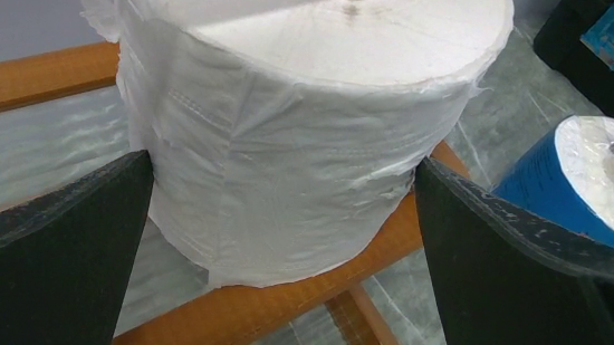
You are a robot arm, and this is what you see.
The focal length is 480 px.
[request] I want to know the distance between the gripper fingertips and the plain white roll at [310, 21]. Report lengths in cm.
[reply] 5.7
